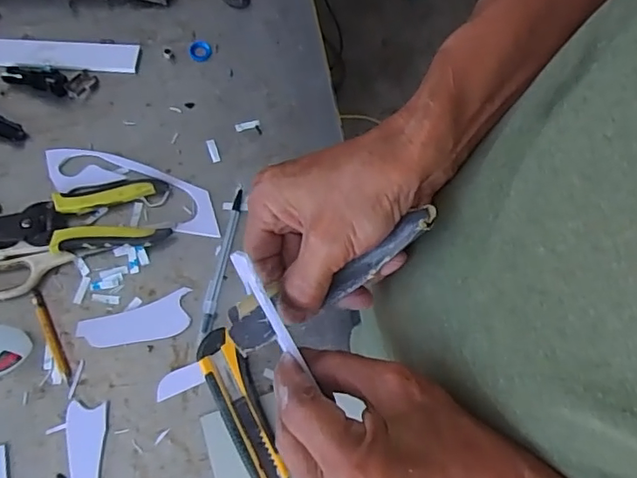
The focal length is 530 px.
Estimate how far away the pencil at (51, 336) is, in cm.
45.5
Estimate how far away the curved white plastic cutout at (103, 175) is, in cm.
50.3
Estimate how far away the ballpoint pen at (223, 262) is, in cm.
48.7
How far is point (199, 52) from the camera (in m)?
0.56
